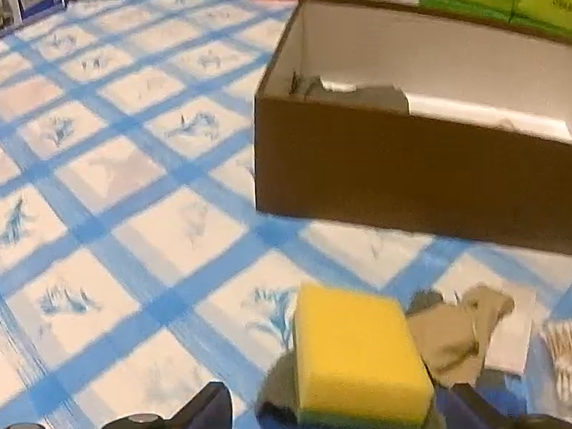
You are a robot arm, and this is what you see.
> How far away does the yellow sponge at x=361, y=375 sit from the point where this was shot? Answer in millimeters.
281mm
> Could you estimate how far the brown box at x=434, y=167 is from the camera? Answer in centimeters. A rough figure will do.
41cm
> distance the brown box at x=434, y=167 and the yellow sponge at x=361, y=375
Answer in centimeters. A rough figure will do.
20cm
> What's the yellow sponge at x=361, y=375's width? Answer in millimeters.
72mm
